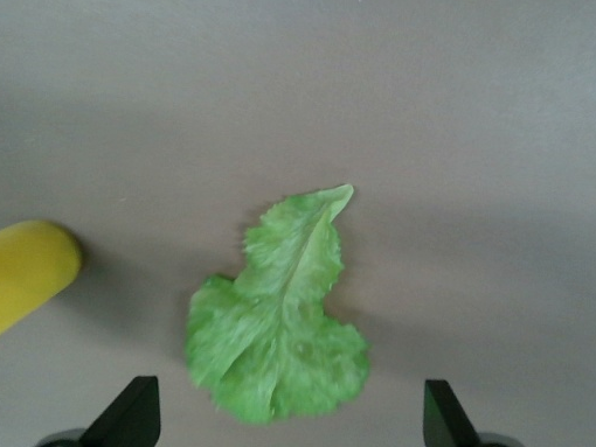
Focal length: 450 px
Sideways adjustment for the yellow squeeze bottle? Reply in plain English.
To be in line with the yellow squeeze bottle, the fingertips should slide 14.7 cm left.
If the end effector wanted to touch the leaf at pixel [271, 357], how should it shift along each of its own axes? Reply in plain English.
The hand-frame displacement from the fingertips to the leaf at pixel [271, 357] is 2.2 cm left, 3.9 cm down and 11.9 cm forward.
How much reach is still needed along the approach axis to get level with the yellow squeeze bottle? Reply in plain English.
Moving straight along its axis, the tool tip reaches the level of the yellow squeeze bottle after 6.6 cm.
